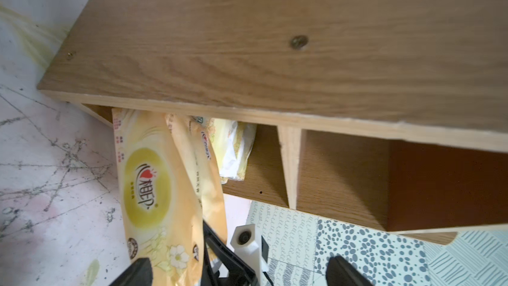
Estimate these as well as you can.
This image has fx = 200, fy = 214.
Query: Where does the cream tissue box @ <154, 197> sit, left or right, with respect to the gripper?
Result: left
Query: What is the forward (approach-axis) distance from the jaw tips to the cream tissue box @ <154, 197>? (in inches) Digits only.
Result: 1.5
